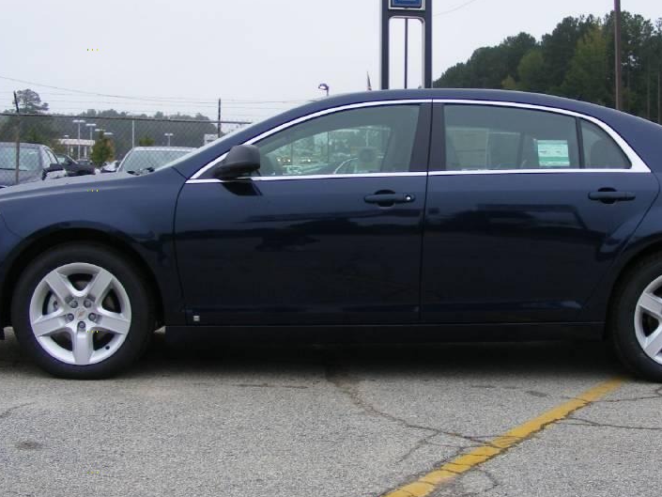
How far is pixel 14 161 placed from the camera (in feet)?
49.5

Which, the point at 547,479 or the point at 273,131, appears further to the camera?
the point at 273,131

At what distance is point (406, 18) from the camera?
14.7m

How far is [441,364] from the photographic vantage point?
5.42m

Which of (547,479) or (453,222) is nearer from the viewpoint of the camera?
(547,479)

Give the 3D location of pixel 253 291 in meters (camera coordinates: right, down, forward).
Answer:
(-0.41, 0.23, 4.78)

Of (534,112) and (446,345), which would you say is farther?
(446,345)

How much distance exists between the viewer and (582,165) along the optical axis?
16.1 feet

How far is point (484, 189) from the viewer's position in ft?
15.7

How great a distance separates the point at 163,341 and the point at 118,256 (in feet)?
3.96

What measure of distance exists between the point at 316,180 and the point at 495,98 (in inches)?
45.2

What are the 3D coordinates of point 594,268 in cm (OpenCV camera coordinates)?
(142, 11, 478)

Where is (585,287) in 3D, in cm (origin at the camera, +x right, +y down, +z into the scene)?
(137, 21, 480)

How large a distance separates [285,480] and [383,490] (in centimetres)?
38

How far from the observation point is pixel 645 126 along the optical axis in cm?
501

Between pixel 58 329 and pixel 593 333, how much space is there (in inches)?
113

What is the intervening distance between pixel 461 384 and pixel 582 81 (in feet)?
246

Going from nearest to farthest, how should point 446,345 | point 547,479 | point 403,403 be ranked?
1. point 547,479
2. point 403,403
3. point 446,345

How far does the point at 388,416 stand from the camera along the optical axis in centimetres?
428

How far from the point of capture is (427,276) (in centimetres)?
476

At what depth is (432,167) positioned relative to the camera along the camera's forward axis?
15.9ft

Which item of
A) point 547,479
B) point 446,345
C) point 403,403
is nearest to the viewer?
point 547,479

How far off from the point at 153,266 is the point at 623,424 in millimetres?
2481
